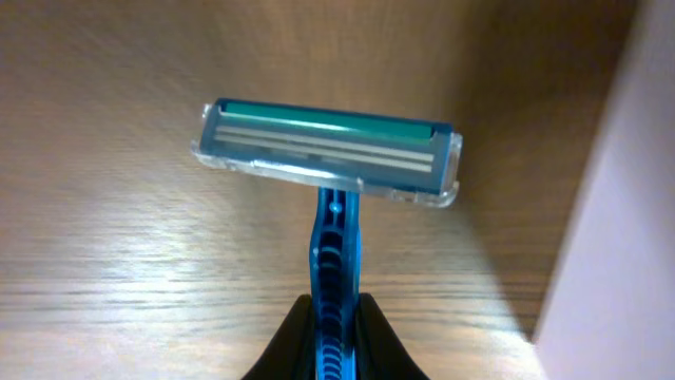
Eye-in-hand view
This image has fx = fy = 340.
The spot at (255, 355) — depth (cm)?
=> 18.2 centimetres.
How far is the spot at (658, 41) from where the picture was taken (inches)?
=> 4.0 inches.
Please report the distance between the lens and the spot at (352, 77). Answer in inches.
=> 4.5 inches.
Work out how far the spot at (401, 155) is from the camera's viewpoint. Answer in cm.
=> 6.4 centimetres.
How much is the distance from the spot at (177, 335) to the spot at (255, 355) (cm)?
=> 4.3 centimetres.
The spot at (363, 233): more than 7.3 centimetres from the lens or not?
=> Yep.
